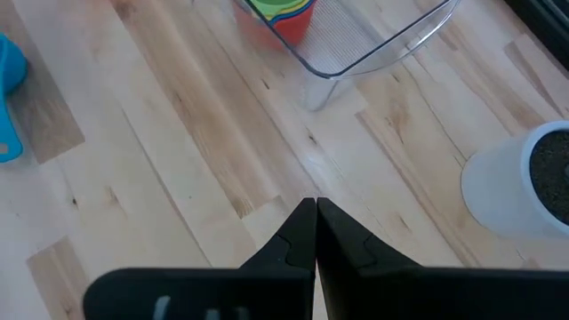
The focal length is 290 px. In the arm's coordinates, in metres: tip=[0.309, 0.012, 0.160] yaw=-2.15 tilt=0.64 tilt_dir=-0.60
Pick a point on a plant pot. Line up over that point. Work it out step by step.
Plant pot: at (507, 207)
Spot straight below the gripper: (297, 230)
Offset right in the image ≈ 0.176 m
Offset up in the image ≈ 0.017 m
Image right, in the arm's axes = (cos(yaw), sin(yaw)) = (cos(-2.15), sin(-2.15)) = (-0.547, -0.837)
Image up, in the arm's axes = (-sin(yaw), cos(yaw)) = (0.837, -0.547)
Move = offset right × image right + offset up × image up = 0.176 × (-0.547, -0.837) + 0.017 × (0.837, -0.547) = (-0.082, -0.157) m
Goal = tip + move = (0.309, 0.012) + (-0.082, -0.157) = (0.227, -0.145) m
Distance to move = √((-0.082)² + (-0.157)²) = 0.177 m
Lined up already (within 0.02 m)? 0.177 ≥ 0.02, so no
